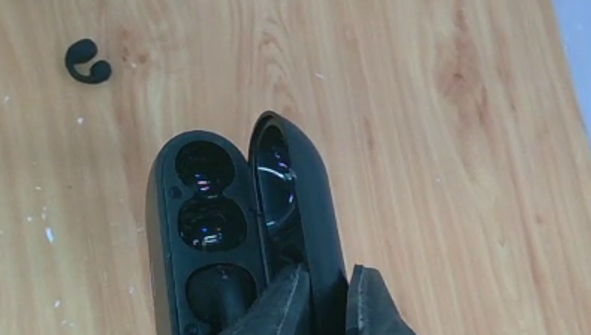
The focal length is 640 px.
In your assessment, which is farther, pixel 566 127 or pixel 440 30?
pixel 566 127

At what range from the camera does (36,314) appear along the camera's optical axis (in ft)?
1.15

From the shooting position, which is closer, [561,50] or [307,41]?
[307,41]

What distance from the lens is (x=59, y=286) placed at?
36.1cm

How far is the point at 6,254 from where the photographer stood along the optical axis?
1.161 ft

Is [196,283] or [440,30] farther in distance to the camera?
[440,30]

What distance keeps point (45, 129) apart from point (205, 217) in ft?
0.86

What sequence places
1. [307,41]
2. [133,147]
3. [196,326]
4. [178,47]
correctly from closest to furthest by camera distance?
[196,326], [133,147], [178,47], [307,41]

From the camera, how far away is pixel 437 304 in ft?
1.56

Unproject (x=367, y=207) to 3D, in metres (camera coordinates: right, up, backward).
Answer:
(0.053, -0.030, -0.469)

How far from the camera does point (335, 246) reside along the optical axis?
143 mm

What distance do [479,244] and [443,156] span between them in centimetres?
7.7

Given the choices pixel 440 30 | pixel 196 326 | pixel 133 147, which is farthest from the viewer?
pixel 440 30

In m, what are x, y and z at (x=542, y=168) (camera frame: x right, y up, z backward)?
(0.225, -0.001, -0.569)

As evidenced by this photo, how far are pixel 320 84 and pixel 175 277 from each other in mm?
349

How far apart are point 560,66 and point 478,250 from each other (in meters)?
0.23

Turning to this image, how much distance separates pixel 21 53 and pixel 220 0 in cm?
13.8

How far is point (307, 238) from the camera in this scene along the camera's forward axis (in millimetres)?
141

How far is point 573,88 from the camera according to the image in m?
0.62

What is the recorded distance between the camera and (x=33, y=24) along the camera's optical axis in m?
0.40

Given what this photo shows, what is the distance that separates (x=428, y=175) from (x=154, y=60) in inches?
8.82

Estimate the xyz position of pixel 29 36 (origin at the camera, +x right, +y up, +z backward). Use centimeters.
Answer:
(-15.4, 7.6, -39.2)

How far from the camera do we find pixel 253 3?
1.550 feet
